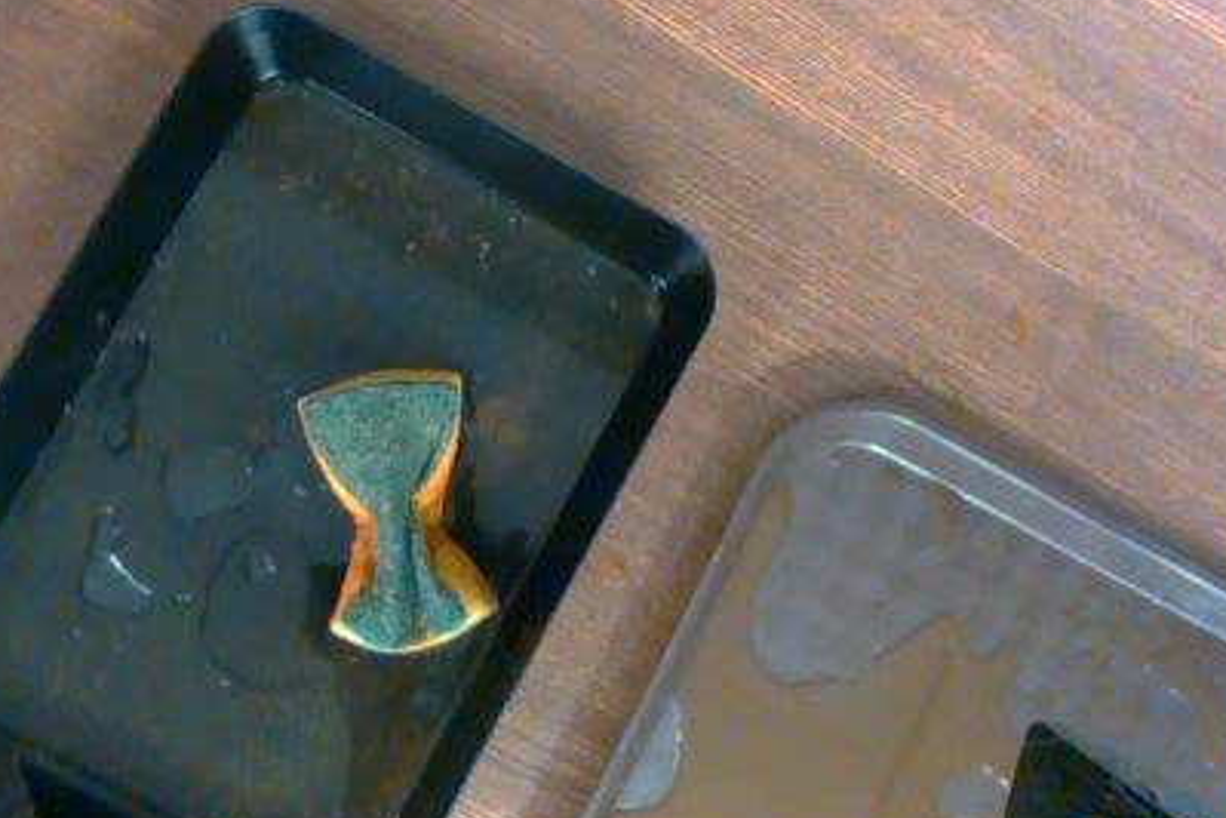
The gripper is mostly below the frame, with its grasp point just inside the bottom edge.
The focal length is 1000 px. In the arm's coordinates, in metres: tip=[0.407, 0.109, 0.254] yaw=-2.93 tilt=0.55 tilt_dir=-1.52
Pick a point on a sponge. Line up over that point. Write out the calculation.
Sponge: at (379, 419)
Spot straight below the gripper: (454, 599)
Error right in the picture ~ -0.026 m
Error up in the picture ~ 0.059 m
Picture right, in the arm's axes = (cos(yaw), sin(yaw)) = (cos(-2.93), sin(-2.93)) = (-0.978, -0.210)
Picture up, in the arm's axes = (-sin(yaw), cos(yaw)) = (0.210, -0.978)
Move = error right * picture right + error up * picture up = -0.026 * (-0.978, -0.210) + 0.059 * (0.210, -0.978) = (0.038, -0.052) m
Target = tip + move = (0.407, 0.109) + (0.038, -0.052) = (0.445, 0.057) m
Distance to move = sqrt(0.038**2 + (-0.052)**2) = 0.064 m
Already lined up (within 0.02 m)? 0.064 >= 0.02, so no
